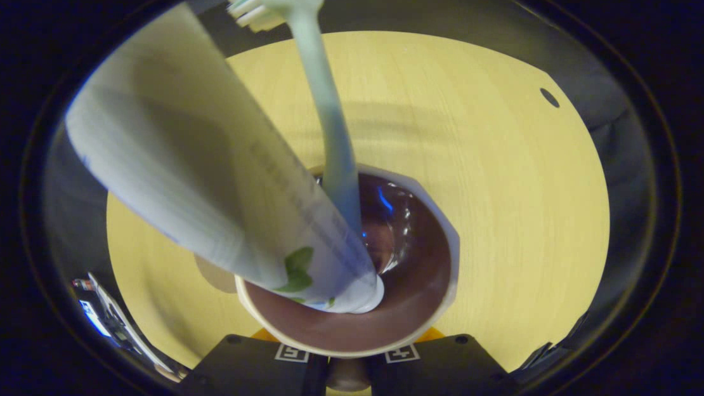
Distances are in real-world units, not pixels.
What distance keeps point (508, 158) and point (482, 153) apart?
4.2 centimetres

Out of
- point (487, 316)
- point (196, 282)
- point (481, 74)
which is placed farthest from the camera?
point (481, 74)

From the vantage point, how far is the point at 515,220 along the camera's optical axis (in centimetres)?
17.4

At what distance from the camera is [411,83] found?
8.53 inches

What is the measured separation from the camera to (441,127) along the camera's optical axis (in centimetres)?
20.2

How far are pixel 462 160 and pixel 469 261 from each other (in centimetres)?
12.0

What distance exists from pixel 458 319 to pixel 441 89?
0.31 metres

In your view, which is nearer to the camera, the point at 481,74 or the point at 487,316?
the point at 487,316

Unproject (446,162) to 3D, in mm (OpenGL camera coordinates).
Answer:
(99, 43, -193)

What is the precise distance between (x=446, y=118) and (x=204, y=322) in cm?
42.2

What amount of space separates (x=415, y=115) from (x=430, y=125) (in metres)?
0.02

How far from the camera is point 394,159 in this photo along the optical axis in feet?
0.65

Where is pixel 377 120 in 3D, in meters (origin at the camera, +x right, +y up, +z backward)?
(0.028, 0.096, -0.207)

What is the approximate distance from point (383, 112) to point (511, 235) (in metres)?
0.21

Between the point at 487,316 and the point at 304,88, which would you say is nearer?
the point at 487,316

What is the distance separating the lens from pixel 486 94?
0.21m

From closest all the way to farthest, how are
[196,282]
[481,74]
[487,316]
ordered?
[487,316], [196,282], [481,74]

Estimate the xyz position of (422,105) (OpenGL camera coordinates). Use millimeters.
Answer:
(83, 125, -209)

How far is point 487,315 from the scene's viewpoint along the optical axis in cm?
15.2

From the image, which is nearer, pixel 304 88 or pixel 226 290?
pixel 226 290

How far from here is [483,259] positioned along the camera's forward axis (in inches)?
6.64

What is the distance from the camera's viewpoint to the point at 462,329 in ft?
0.50

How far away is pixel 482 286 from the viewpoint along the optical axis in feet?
0.53
